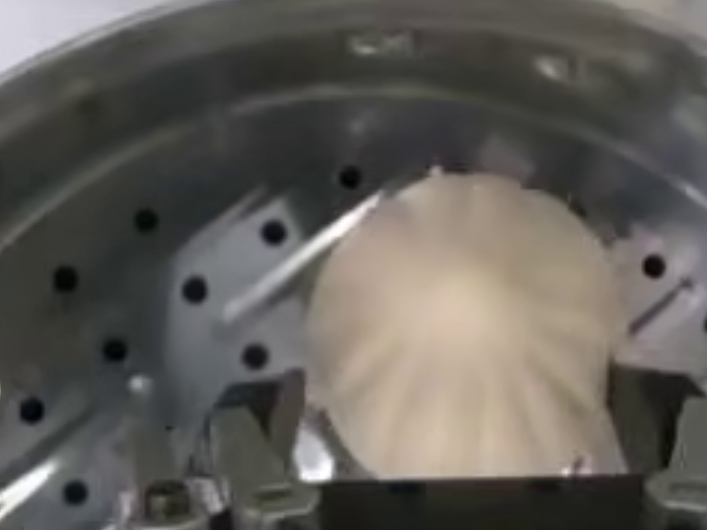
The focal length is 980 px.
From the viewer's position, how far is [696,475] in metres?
0.160

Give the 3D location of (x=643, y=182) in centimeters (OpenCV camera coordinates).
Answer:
(7.7, -2.2, 25.4)

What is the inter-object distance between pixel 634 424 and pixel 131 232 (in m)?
0.130

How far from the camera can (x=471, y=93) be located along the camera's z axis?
25.5 cm

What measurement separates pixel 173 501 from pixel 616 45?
0.155 meters

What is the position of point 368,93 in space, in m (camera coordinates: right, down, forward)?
(0.004, -0.046, 0.258)

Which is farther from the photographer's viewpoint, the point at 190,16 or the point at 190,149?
the point at 190,149

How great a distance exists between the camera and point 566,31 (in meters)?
0.241

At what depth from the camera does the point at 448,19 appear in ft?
0.801

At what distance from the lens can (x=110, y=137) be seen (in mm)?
250

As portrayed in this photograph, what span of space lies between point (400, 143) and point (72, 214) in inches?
3.42

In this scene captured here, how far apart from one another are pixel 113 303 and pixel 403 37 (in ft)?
0.334

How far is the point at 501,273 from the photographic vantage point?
0.240 metres

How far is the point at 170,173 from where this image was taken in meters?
0.254

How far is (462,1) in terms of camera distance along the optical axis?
9.56 inches

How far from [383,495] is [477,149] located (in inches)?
4.66

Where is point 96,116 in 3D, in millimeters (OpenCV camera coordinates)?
(-63, -37, 243)

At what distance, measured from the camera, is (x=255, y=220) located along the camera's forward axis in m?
0.272

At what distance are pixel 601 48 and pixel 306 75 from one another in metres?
0.077

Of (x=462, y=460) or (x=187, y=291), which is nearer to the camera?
(x=462, y=460)
